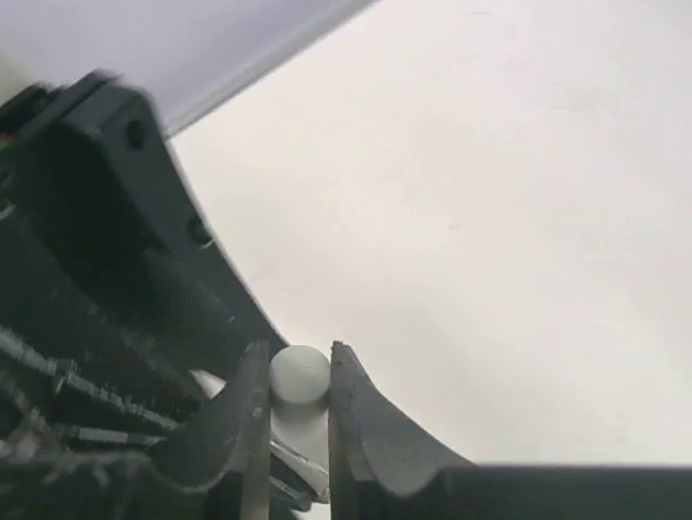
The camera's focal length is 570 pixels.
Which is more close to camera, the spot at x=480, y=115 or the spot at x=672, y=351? The spot at x=672, y=351, by the look of it.
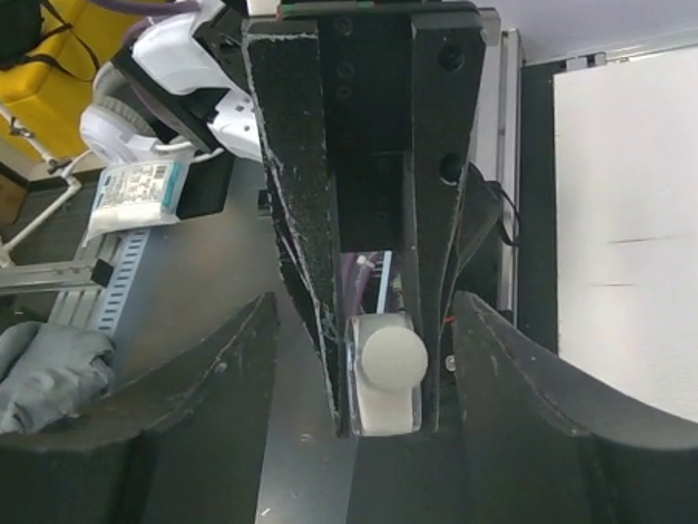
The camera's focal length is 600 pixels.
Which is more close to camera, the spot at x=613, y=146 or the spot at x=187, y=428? The spot at x=187, y=428, by the look of it.
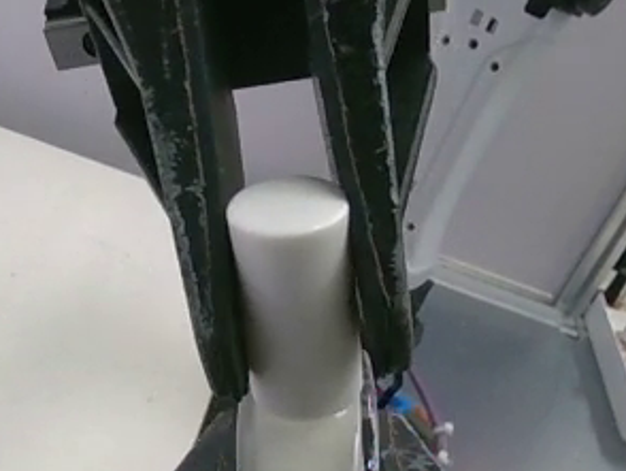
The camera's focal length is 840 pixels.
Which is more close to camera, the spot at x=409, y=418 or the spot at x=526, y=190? The spot at x=409, y=418, by the look of it.
